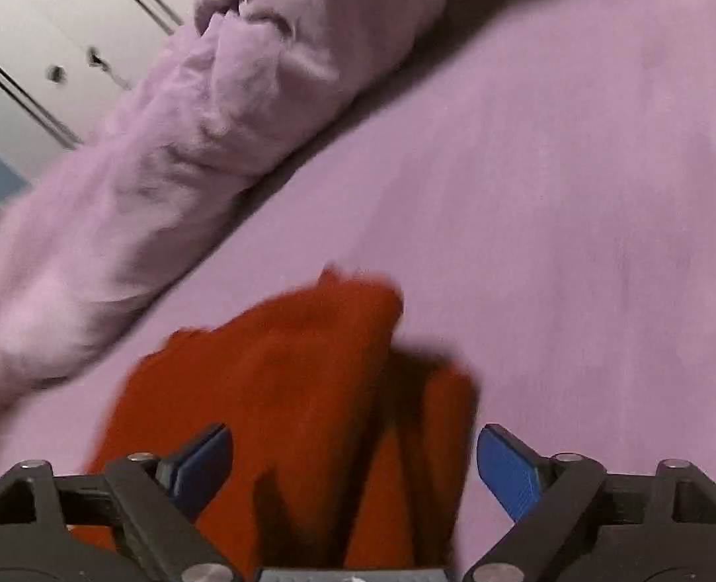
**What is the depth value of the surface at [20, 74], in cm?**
It's about 176.1 centimetres away.

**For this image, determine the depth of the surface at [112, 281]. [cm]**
About 38.7 centimetres from the camera.

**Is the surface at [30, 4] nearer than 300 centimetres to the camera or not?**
Yes

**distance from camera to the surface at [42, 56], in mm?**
Roughly 1728 millimetres from the viewpoint.

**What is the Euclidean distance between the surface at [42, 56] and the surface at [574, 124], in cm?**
Close to 237.8 centimetres.

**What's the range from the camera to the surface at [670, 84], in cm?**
It's 18.4 centimetres away.

